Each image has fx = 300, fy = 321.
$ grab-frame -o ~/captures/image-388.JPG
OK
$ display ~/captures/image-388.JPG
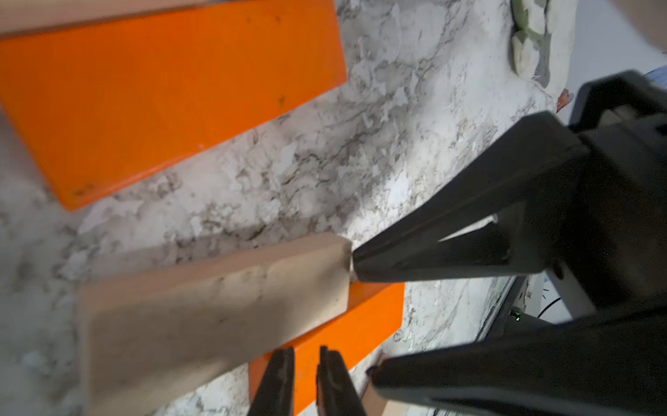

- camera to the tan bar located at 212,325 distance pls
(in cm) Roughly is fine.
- About 8 cm.
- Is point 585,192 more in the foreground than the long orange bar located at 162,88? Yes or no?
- No.
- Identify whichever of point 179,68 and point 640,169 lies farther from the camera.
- Point 640,169.
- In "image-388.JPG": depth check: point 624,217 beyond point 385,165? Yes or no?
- No.
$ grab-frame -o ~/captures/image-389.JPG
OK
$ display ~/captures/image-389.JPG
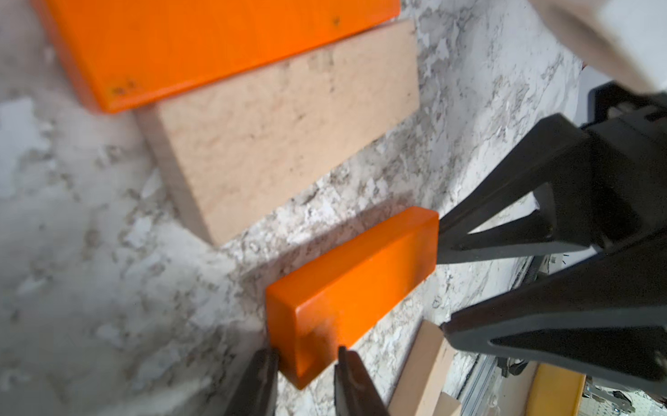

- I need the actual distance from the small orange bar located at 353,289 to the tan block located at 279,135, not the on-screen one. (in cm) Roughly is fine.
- About 5 cm.
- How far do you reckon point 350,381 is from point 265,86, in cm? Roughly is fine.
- About 7 cm.
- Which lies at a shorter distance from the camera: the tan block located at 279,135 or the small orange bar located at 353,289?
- The tan block.
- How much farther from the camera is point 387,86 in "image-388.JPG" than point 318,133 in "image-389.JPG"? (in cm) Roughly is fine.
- 7 cm.
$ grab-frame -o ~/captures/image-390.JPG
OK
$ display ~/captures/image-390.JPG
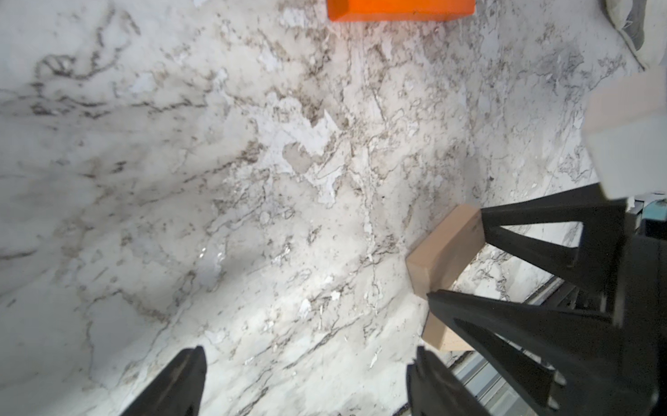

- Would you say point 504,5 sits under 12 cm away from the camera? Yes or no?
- No.
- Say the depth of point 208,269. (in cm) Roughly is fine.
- About 11 cm.
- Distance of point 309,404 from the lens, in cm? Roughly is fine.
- About 16 cm.
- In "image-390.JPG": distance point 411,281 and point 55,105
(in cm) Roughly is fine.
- About 18 cm.
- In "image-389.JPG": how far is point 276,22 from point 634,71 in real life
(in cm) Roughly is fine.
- About 7 cm.
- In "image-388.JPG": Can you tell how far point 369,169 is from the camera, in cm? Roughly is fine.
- About 15 cm.
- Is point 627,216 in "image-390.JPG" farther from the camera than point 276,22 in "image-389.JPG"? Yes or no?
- Yes.
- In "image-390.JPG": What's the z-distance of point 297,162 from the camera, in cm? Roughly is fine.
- About 13 cm.
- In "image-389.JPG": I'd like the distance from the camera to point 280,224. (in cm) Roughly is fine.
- About 9 cm.
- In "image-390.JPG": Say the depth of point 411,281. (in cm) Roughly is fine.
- About 19 cm.
